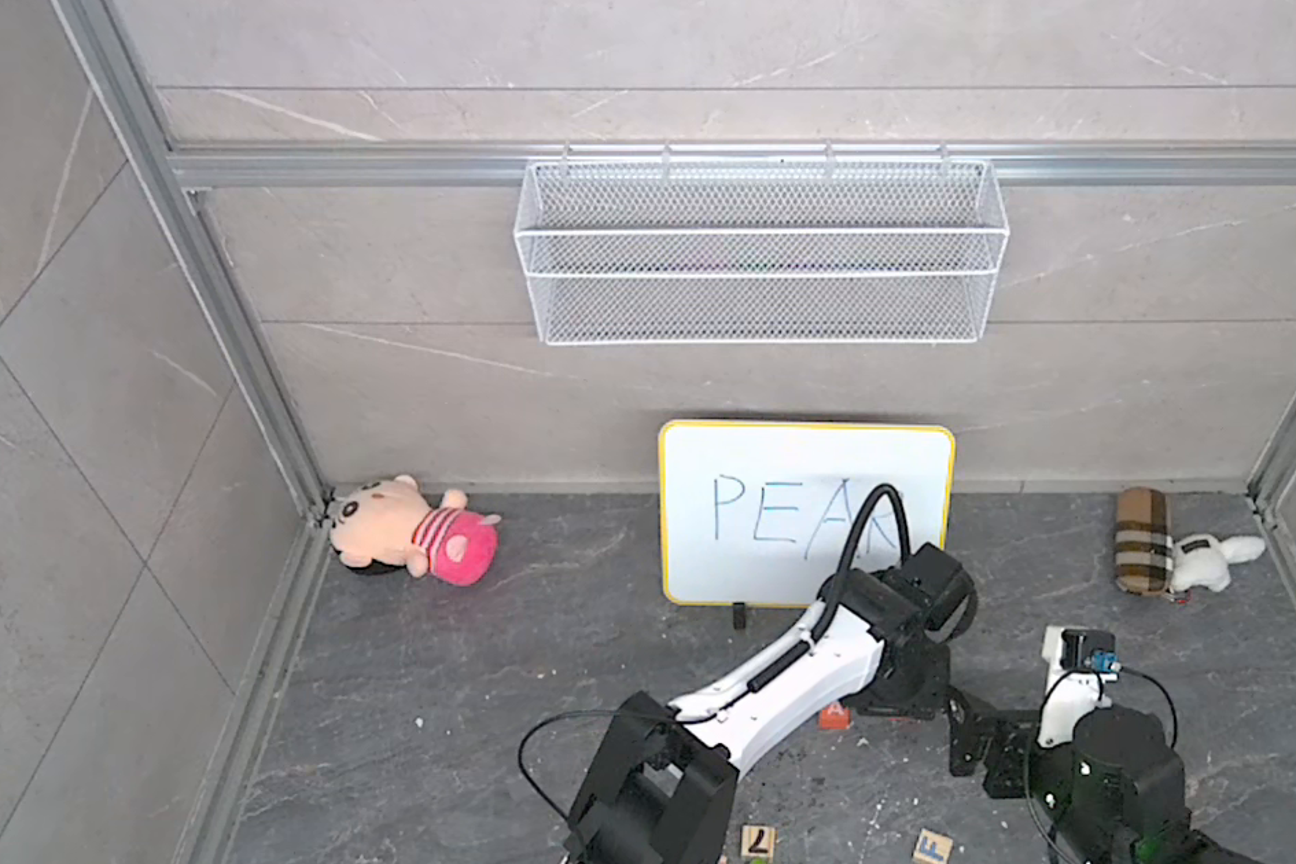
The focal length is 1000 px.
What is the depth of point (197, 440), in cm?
104.0
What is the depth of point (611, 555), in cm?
117.0
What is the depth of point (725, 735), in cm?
66.0
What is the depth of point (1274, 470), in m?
1.23
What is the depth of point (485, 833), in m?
0.95
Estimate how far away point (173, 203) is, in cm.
93.9
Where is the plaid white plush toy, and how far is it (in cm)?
(1149, 561), 111.9 cm
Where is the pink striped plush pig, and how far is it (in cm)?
(387, 521), 110.9 cm
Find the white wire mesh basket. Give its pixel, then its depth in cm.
(597, 268), 95.5 cm
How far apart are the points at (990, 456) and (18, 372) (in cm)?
97.6
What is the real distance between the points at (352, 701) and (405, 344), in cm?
39.5
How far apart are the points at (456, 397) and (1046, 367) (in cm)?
67.8
